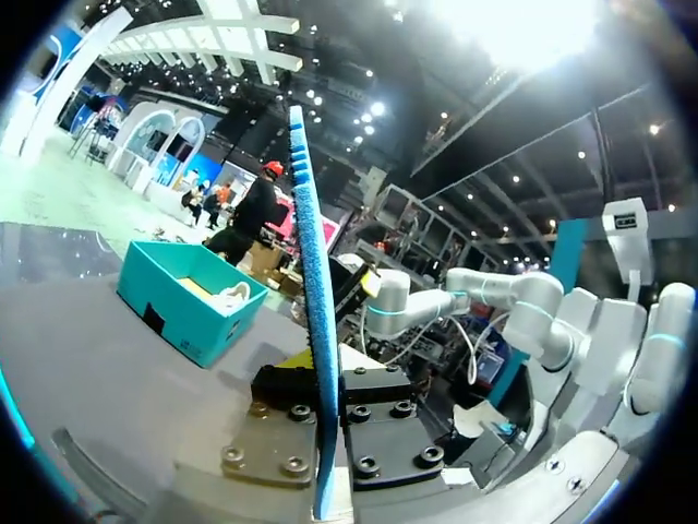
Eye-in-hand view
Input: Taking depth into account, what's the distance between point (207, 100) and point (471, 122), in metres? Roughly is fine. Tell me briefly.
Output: approx 8.2 m
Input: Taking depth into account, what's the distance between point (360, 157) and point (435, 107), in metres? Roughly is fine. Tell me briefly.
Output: approx 3.1 m
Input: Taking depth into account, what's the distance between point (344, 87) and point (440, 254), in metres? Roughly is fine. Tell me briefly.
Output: approx 4.7 m
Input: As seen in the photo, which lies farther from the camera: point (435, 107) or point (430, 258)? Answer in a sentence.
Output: Point (435, 107), it's more distant.
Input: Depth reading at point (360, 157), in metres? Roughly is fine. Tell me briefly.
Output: 6.5 m or so.
